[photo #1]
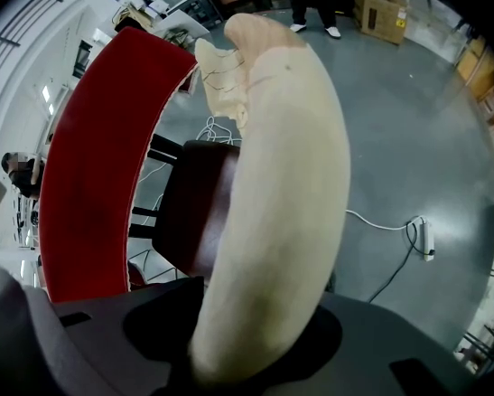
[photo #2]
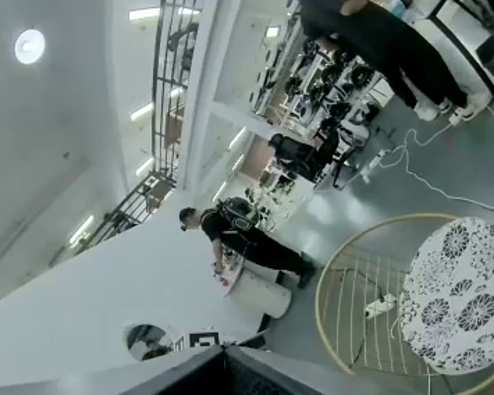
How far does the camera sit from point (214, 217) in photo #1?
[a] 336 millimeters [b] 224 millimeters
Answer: [a]
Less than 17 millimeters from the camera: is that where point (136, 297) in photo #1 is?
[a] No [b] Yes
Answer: [a]
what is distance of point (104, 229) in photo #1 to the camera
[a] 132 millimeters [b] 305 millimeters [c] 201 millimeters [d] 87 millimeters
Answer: [c]
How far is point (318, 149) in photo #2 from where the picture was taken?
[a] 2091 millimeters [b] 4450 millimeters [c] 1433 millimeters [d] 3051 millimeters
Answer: [d]
